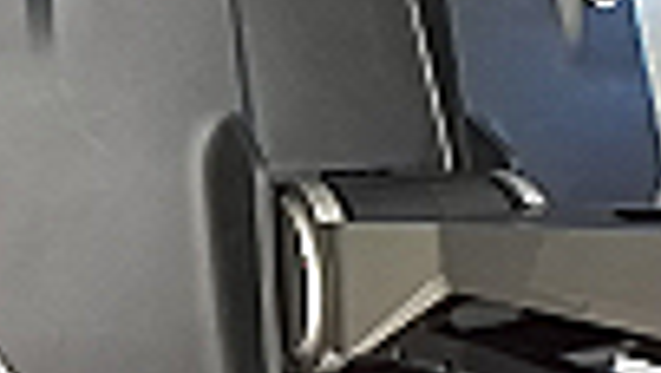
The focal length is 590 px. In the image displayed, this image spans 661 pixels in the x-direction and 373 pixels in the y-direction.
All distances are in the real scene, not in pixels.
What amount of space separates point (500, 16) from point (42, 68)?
15.07 inches

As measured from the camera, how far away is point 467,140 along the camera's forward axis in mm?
509

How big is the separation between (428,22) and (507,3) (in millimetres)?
76

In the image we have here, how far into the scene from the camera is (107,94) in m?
0.398

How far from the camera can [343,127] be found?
1.633 feet

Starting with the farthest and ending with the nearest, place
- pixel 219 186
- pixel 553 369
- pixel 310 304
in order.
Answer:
pixel 219 186
pixel 310 304
pixel 553 369

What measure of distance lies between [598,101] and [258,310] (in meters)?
0.396

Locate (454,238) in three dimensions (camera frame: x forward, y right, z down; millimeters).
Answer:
(291, 61, 26)

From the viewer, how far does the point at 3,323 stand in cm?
35.2

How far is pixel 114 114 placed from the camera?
15.65 inches

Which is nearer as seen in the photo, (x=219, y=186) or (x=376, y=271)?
(x=376, y=271)

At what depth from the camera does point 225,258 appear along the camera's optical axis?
392 millimetres

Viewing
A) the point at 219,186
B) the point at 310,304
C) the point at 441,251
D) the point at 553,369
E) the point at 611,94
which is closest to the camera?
the point at 553,369

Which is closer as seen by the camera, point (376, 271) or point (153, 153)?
point (376, 271)

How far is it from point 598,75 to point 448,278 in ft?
1.247

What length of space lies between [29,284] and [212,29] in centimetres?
21.3

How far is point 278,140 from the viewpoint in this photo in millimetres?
467

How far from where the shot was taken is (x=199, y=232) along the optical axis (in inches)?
15.62

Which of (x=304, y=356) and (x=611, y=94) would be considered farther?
(x=611, y=94)

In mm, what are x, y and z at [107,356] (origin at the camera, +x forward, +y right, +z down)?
(367, -140, 107)

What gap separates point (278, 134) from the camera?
18.43 inches

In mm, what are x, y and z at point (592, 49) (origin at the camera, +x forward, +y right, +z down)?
(581, 252, -132)

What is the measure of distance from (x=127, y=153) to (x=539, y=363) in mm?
282
